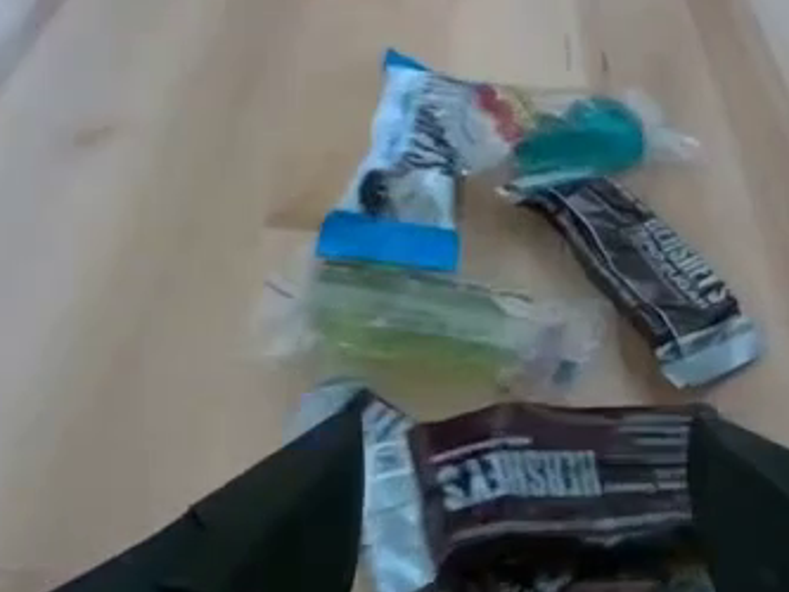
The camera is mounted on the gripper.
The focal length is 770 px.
If you covered the half of the photo that doesn't show the dark brown candy bar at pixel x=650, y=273, which half would stay visible, right or left?
Answer: Right.
If a scanner read this picture from top to bottom, which of the dark brown candy bar or the teal candy at pixel x=586, y=143 would get scanned first?
Answer: The teal candy.
